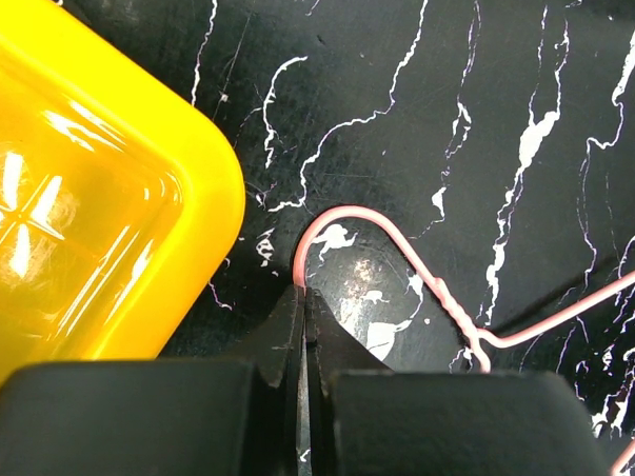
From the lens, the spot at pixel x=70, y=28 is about 2.7 in away.
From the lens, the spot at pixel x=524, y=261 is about 7.3 in away.
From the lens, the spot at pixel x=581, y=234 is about 7.6 in away.
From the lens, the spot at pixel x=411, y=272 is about 6.6 in away.
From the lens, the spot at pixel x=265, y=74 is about 5.5 in away.
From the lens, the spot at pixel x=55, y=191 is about 4.9 in away.
